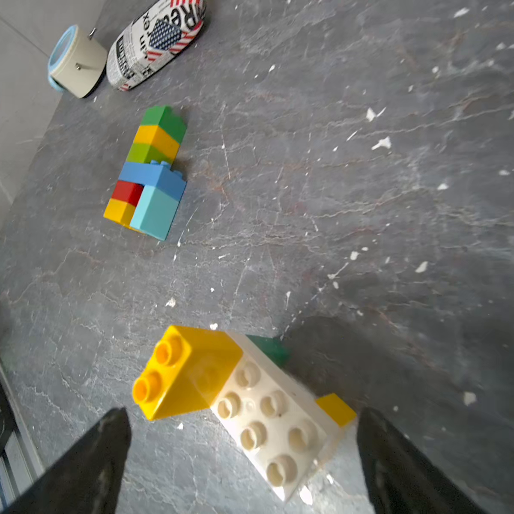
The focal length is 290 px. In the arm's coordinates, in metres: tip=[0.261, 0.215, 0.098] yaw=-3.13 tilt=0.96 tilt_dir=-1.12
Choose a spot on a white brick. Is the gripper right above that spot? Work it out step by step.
White brick: at (273, 427)
Where the gripper would land: (283, 413)
Error right in the image ≈ -0.004 m
Error up in the image ≈ -0.005 m
Image right, in the arm's axes = (cos(yaw), sin(yaw)) = (cos(-3.13), sin(-3.13)) = (-1.000, -0.012)
Image up, in the arm's axes = (-sin(yaw), cos(yaw)) = (0.012, -1.000)
Move = error right · image right + error up · image up = -0.004 · (-1.000, -0.012) + (-0.005) · (0.012, -1.000) = (0.004, 0.005) m
New position = tip + move = (0.261, 0.215) + (0.004, 0.005) = (0.265, 0.220) m
Length of the move = √(0.004² + 0.005²) = 0.006 m
Lined up (within 0.02 m)? 0.006 < 0.02, so yes
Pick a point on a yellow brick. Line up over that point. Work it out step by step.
Yellow brick: at (190, 373)
Where the gripper would land: (283, 413)
Error right in the image ≈ -0.026 m
Error up in the image ≈ 0.013 m
Image right, in the arm's axes = (cos(yaw), sin(yaw)) = (cos(-3.13), sin(-3.13)) = (-1.000, -0.012)
Image up, in the arm's axes = (-sin(yaw), cos(yaw)) = (0.012, -1.000)
Move = error right · image right + error up · image up = -0.026 · (-1.000, -0.012) + 0.013 · (0.012, -1.000) = (0.026, -0.013) m
New position = tip + move = (0.261, 0.215) + (0.026, -0.013) = (0.287, 0.202) m
Length of the move = √(0.026² + (-0.013)²) = 0.029 m
Lined up before moving (within 0.02 m)? 0.029 ≥ 0.02, so no
